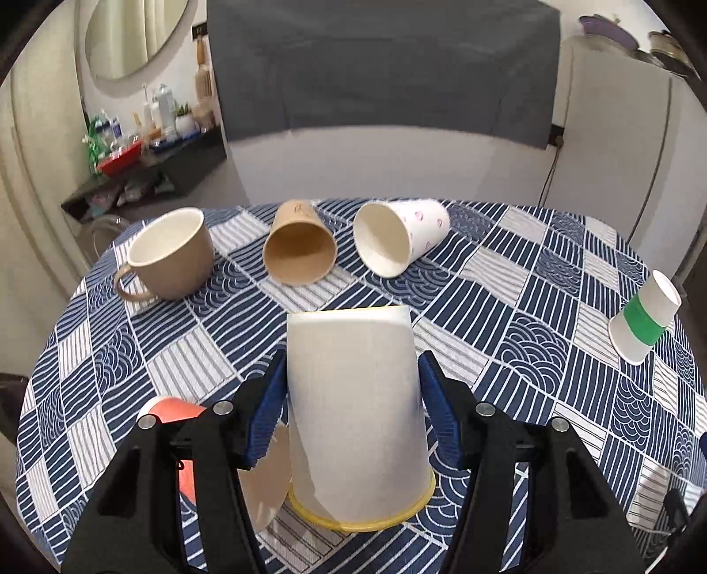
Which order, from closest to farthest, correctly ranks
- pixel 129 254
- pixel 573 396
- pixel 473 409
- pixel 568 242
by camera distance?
pixel 473 409, pixel 573 396, pixel 129 254, pixel 568 242

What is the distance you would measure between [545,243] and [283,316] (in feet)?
1.188

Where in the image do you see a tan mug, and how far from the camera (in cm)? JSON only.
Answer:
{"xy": [170, 256], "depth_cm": 21.1}

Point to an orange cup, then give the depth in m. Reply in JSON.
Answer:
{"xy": [175, 413], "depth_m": 0.122}

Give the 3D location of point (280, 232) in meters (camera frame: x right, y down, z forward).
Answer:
(-0.069, -0.053, 0.249)

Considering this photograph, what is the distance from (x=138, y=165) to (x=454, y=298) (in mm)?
879

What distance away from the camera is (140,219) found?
0.679m

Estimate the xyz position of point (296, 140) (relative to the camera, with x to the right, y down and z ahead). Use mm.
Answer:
(-183, -482, 781)

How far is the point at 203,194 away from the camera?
0.915 metres

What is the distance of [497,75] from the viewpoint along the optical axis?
1.870ft

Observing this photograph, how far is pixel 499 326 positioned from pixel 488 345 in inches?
1.03

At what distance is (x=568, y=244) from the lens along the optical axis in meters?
0.317

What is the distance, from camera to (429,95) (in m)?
0.654

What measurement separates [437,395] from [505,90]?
38.21 inches

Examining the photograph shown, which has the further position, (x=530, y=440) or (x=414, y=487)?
(x=414, y=487)

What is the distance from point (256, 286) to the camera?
27.0 centimetres

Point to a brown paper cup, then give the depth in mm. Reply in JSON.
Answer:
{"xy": [301, 252], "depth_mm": 285}

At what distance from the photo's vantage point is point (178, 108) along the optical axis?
2.109ft

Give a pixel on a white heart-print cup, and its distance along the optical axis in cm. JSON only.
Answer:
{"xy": [398, 239], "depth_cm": 24.7}

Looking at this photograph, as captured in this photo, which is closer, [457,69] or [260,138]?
[457,69]

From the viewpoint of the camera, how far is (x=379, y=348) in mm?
101
